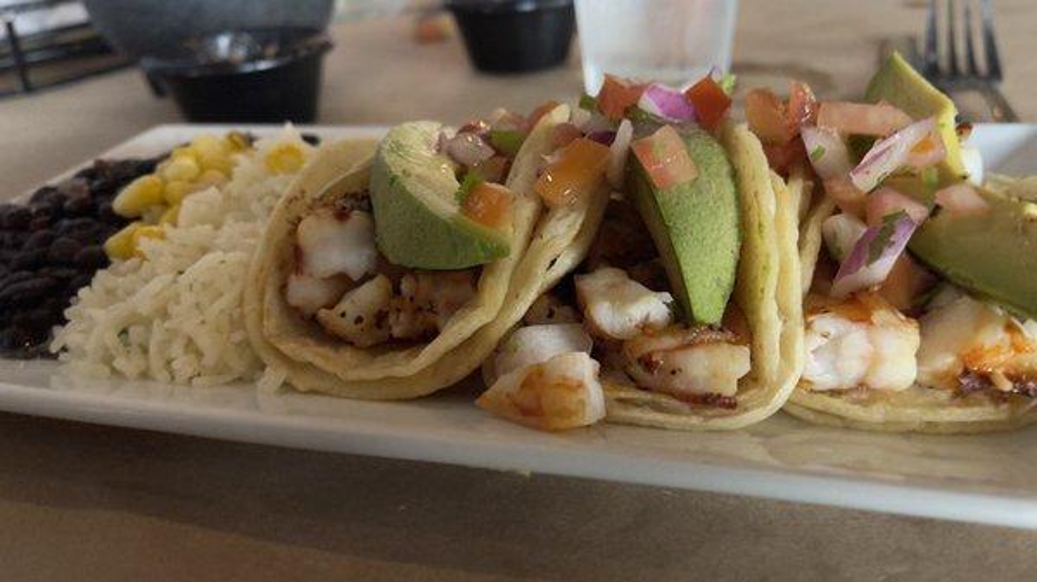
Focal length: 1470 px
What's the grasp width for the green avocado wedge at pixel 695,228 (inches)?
1

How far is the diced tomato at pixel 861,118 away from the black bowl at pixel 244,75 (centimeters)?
35

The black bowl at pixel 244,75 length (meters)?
0.08

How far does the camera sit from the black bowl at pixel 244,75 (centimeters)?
68

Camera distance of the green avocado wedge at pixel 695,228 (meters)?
0.38

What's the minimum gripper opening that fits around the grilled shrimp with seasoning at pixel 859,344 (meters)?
0.03

